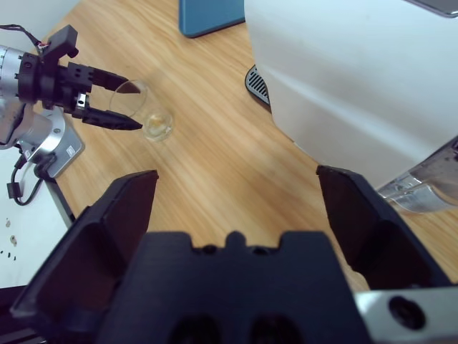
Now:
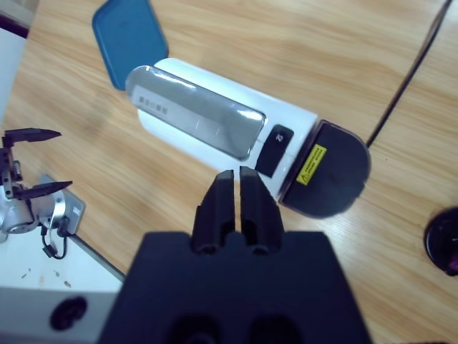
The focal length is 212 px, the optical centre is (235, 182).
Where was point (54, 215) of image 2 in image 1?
[42, 146]
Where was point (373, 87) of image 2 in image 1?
out of view
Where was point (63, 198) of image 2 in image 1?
[62, 131]
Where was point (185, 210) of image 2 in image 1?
[211, 185]
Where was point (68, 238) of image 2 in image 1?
[43, 182]
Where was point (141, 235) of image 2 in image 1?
hidden
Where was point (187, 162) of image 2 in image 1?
[234, 128]
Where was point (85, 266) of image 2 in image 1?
[46, 223]
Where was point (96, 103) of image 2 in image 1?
[150, 45]
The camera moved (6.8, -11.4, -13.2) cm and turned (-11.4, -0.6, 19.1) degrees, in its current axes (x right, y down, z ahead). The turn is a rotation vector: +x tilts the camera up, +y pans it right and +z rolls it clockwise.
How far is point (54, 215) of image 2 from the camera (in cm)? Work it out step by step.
Same point in image 1: (42, 146)
Lens distortion: small
Without the rotation = (42, 146) rotated by (11.4, 0.6, -19.1) degrees = (33, 170)
Shift in y = 170 − 215 = -45 px
Pixels from centre = 170 − 182 = -12 px
Depth = (focal length × move down − pixels from centre × move ahead) ÷ shift = (212 × (-11.4) − (-12) × (-13.2)) ÷ (-45) = (-2416.8 − 158.4) ÷ (-45) = -2575.2 ÷ (-45) = 57.2 cm
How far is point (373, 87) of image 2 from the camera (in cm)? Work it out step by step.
Same point in image 1: out of view, so can't triangulate
Depth by eye ≈ 36.3 cm
